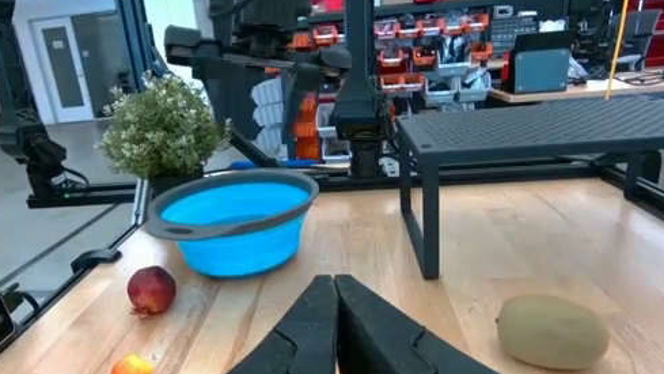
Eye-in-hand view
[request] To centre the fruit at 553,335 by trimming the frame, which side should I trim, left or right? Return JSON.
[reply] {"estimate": "left"}
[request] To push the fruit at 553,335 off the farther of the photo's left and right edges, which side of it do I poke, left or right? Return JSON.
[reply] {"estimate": "right"}
